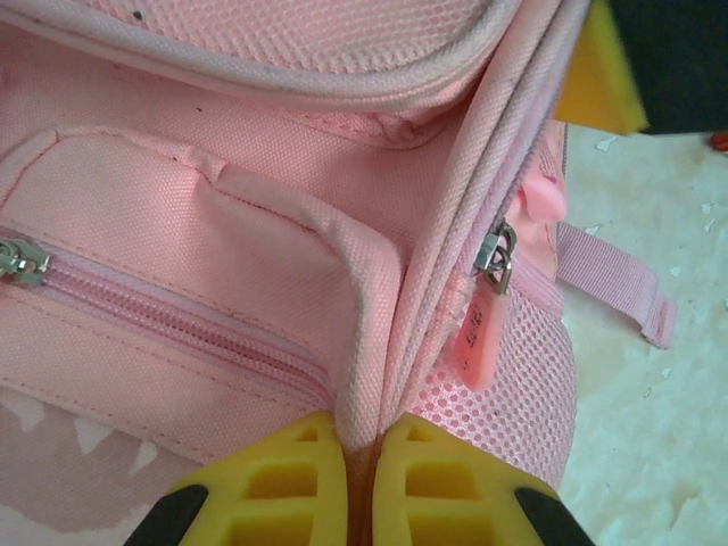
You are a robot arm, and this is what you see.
point column 378, row 195 vs point column 196, row 27, which is further away
Answer in a sentence. That would be point column 378, row 195.
depth from camera for point column 379, row 213
Measure in cm. Tell me briefly. Roughly 11.1 cm.
Estimate depth: point column 197, row 234. Measure in cm. Tell me briefly. About 11.2 cm.
